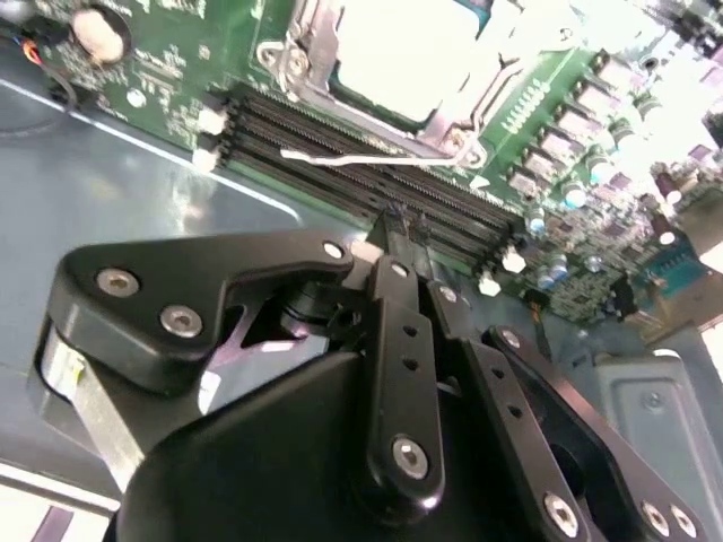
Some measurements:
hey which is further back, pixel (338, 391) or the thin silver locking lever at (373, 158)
The thin silver locking lever at (373, 158), it's more distant.
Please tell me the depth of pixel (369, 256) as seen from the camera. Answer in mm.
Its depth is about 129 mm.
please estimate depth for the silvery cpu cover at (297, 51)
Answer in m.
The silvery cpu cover at (297, 51) sits about 0.168 m away.
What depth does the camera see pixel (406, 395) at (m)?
It's 0.073 m away.
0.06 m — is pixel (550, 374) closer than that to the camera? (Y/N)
N
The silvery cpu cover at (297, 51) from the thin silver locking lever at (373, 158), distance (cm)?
About 5.4 cm, straight-line.
